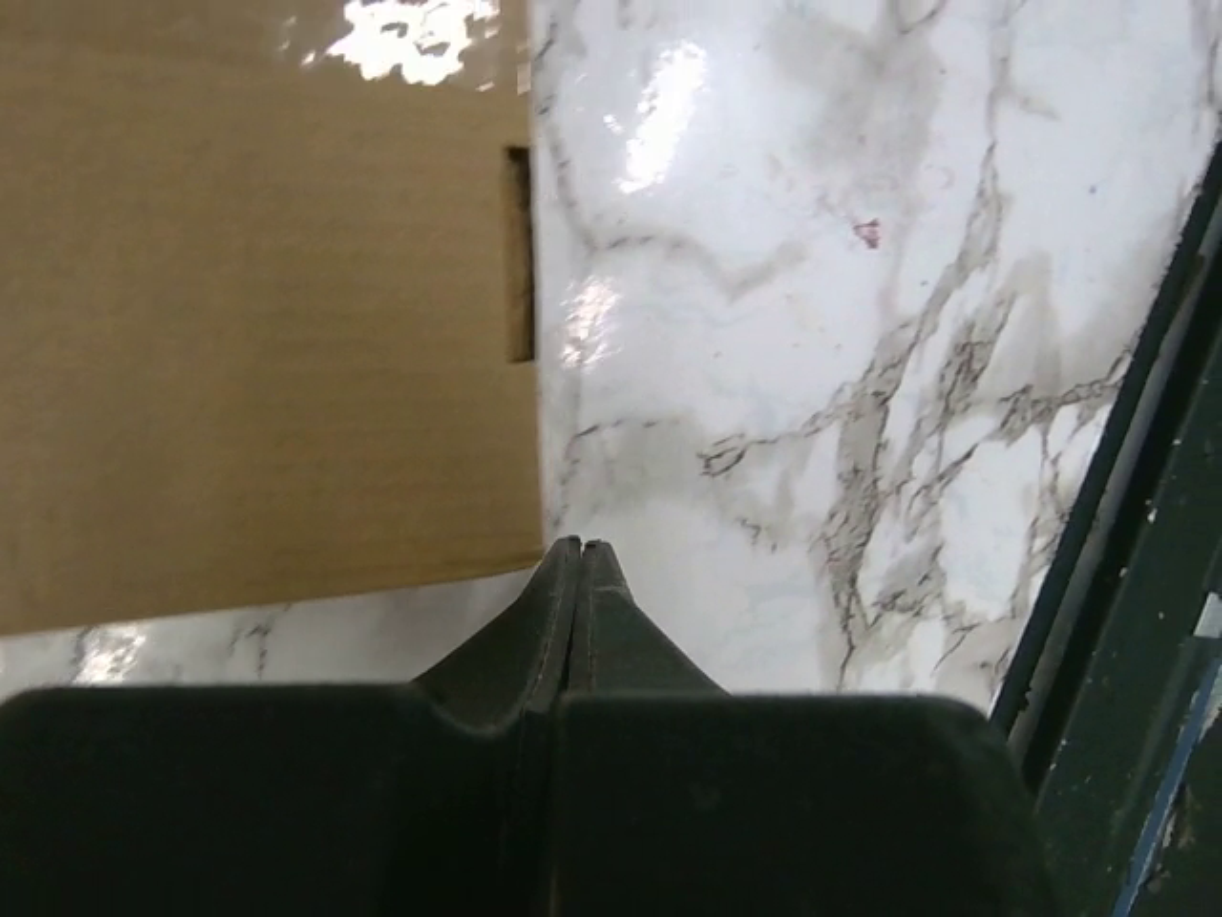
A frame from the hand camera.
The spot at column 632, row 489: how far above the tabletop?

Its height is 0 millimetres.

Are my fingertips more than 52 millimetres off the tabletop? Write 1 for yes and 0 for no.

0

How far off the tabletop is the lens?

It's 159 millimetres up.

